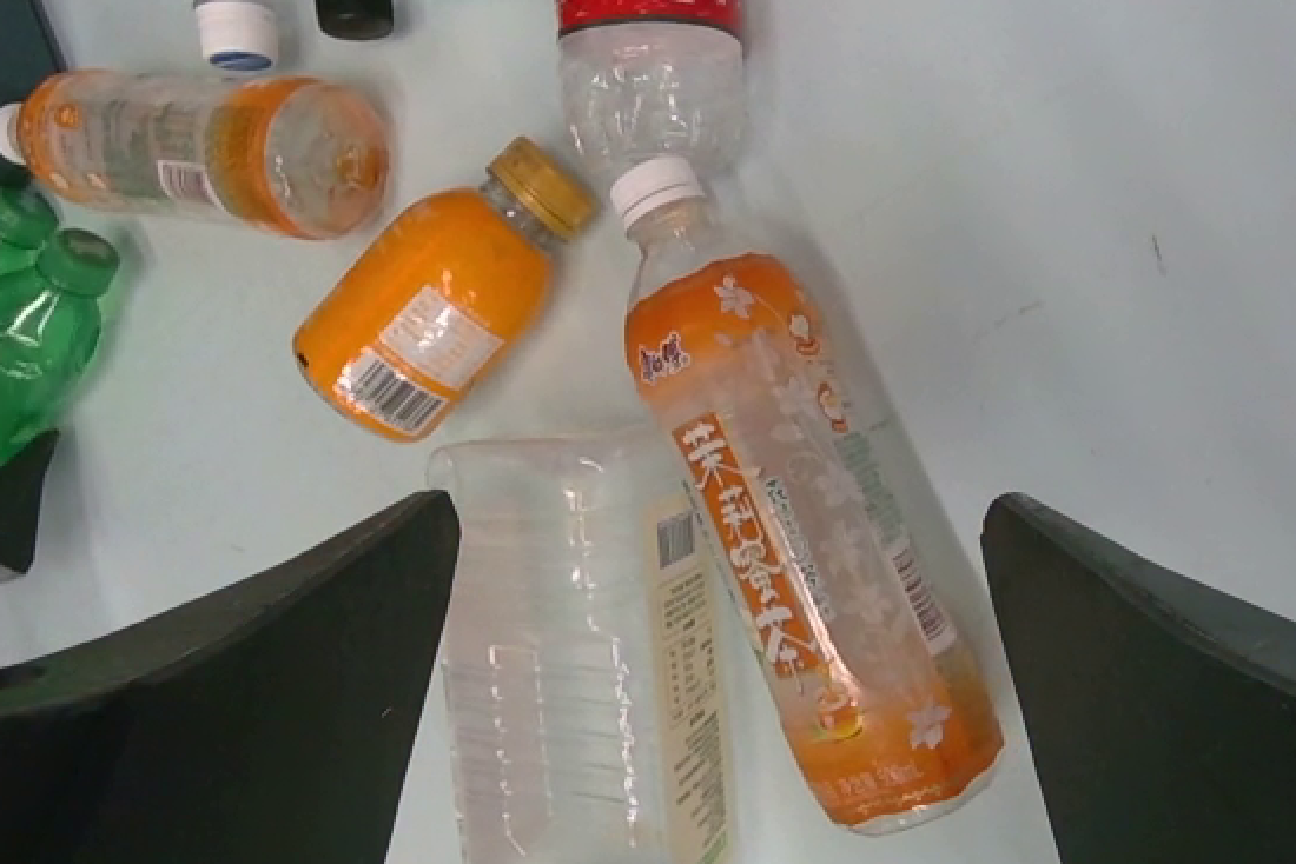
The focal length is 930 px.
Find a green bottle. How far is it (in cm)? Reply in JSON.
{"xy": [31, 330], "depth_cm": 44.7}
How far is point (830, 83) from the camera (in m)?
0.32
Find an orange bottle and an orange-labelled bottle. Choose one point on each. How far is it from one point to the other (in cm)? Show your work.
Orange bottle: pixel (434, 304), depth ~ 31.9 cm
Orange-labelled bottle: pixel (276, 154), depth ~ 34.7 cm
Gap across the image ~ 9.2 cm
Depth gap = 34.7 - 31.9 = 2.8 cm
Distance = sqrt(gap across the image**2 + depth gap**2) = sqrt(9.2**2 + 2.8**2) = 9.6 cm
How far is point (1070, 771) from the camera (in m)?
0.11
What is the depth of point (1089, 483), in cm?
29.2
